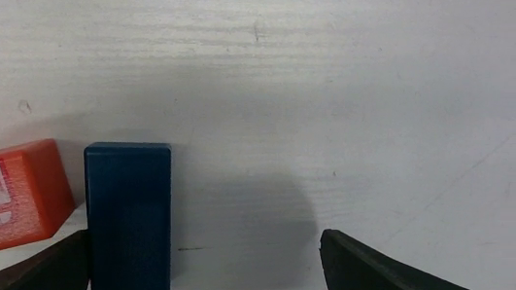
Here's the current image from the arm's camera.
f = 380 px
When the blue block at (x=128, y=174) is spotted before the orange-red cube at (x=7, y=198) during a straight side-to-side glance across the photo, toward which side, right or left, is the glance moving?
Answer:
left
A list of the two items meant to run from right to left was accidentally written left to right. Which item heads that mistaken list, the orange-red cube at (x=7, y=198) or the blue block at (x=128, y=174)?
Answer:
the orange-red cube
